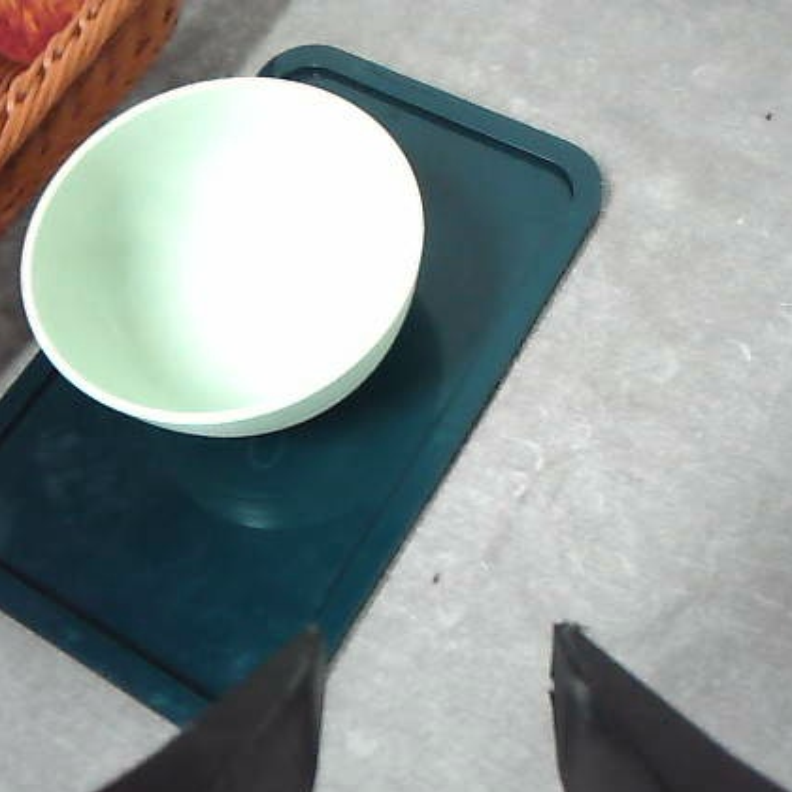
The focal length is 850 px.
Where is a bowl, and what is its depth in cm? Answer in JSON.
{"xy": [223, 246], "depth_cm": 33.7}
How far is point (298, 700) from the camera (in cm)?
10.4
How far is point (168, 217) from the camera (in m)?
0.327
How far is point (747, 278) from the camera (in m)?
0.334
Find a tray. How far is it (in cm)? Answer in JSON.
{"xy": [165, 555], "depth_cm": 30.7}
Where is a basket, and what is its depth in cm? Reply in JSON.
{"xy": [10, 123], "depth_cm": 31.1}
